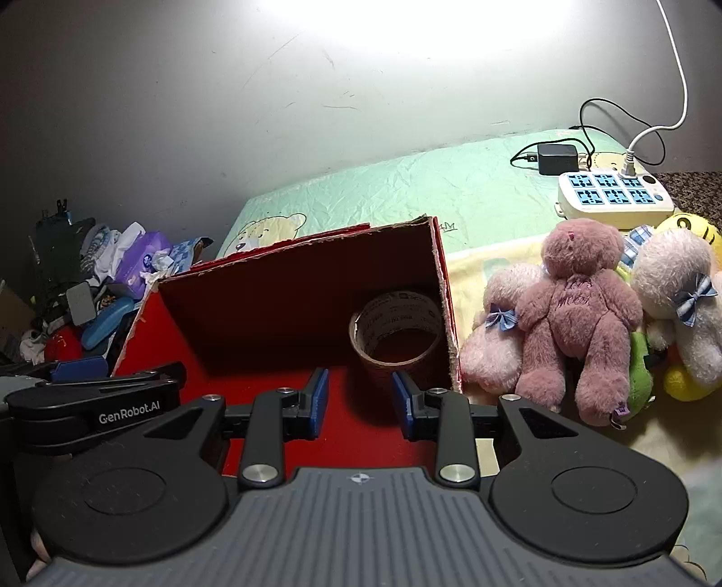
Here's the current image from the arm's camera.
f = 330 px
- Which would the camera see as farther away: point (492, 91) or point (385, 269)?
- point (492, 91)
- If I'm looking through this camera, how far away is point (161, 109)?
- 20.6 inches
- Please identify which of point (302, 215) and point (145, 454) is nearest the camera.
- point (145, 454)
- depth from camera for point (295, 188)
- 25.2 inches
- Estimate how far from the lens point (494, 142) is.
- 21.4 inches
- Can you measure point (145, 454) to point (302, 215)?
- 21.2 inches
